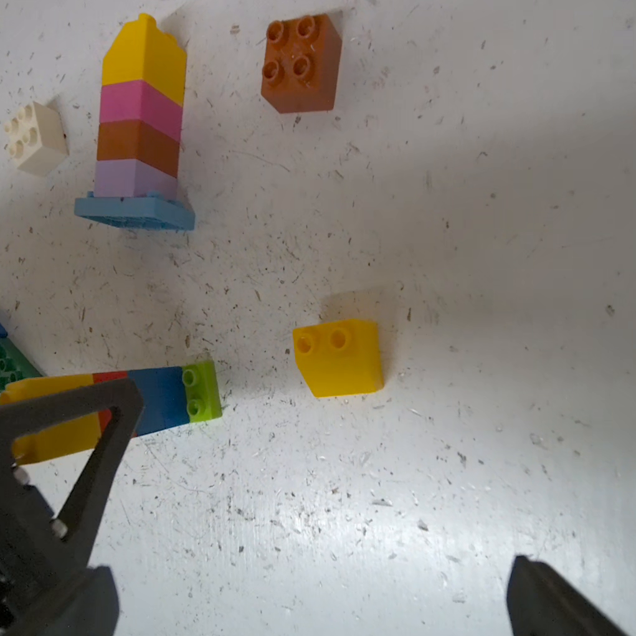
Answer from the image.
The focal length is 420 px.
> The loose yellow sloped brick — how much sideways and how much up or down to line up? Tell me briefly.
1.3 cm to the right and 0.5 cm up, roughly.
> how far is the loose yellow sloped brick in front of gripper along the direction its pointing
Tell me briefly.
Roughly 10.0 cm ahead of the tips.
